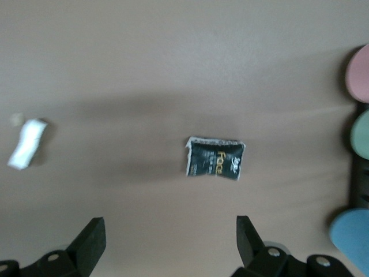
The physical width of the black wrapper @ (216, 157) comes out to 2.1 in.
Along its longest axis, the black wrapper @ (216, 157) measures 3.0 in.
The black wrapper @ (216, 157) appears at a camera distance of 12.5 in.
